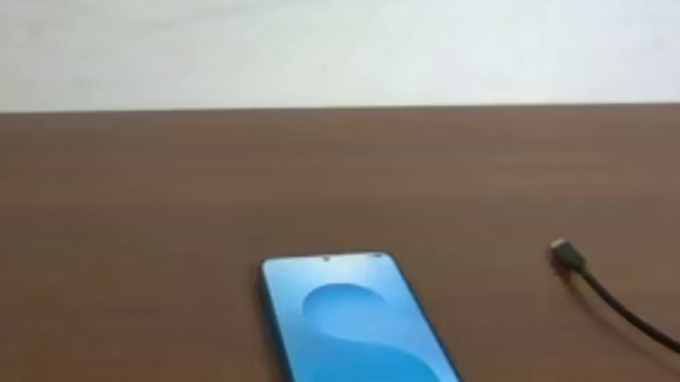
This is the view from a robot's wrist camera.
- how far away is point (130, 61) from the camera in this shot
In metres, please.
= 0.592
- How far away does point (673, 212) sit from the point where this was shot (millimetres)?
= 538
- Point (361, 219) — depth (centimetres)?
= 49.2
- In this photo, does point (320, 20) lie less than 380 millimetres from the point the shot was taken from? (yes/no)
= no
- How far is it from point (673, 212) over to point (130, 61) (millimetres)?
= 387
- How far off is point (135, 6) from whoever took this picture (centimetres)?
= 57.3
